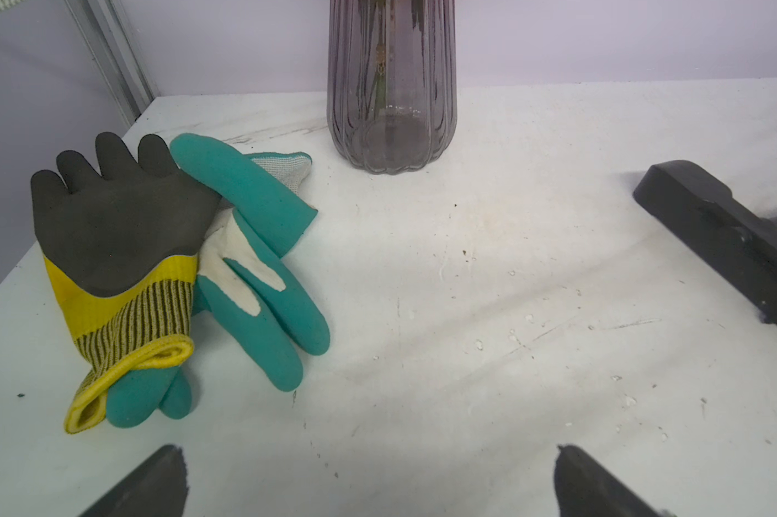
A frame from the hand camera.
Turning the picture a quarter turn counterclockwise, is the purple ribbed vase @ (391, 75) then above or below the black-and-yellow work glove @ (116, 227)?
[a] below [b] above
b
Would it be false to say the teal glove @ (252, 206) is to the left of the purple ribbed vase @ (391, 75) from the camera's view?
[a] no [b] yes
a
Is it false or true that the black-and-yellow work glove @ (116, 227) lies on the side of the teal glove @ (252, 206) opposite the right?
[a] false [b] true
b
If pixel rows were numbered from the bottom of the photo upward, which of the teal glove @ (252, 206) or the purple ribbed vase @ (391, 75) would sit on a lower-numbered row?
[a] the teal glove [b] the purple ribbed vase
a
